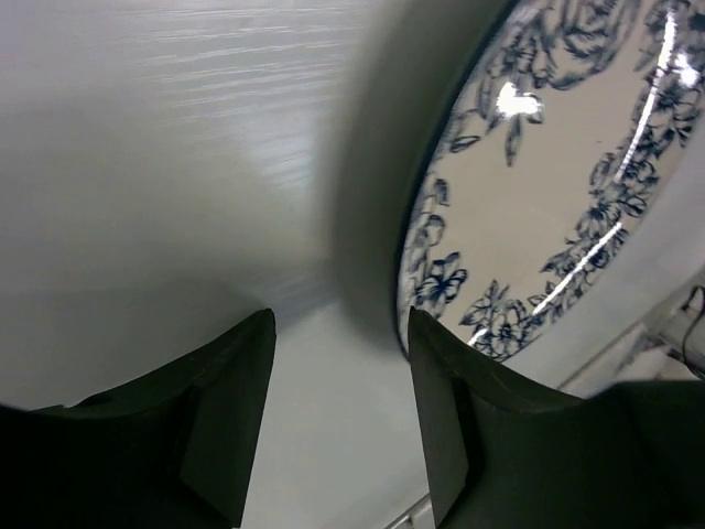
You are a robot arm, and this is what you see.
Q1. If I drew a straight line from the point at (34, 126) to the point at (518, 121), how long would it be?
A) 154 millimetres
B) 232 millimetres
C) 350 millimetres
A1. A)

Q2. what is distance between the point at (435, 379) and the point at (391, 274)
A) 75 millimetres
B) 37 millimetres
C) 18 millimetres
D) 152 millimetres
A2. A)

Q3. Of the two, the point at (518, 121) and the point at (520, 302), which is closest to the camera?
A) the point at (518, 121)
B) the point at (520, 302)
A3. A)

Q4. Tell me the distance between the camera and the point at (391, 274).
A) 174 millimetres
B) 358 millimetres
C) 1527 millimetres
D) 740 millimetres
A4. A)

Q5. Looking at this photo, what's the depth of the point at (72, 71)?
A) 165 millimetres
B) 79 millimetres
A5. B)

Q6. Depth reading at the point at (435, 379)?
A) 102 millimetres
B) 148 millimetres
A6. A)

Q7. How far away from the viewer does the point at (194, 408) sit?
A) 83 millimetres
B) 8 millimetres
C) 18 millimetres
D) 38 millimetres
A7. A)

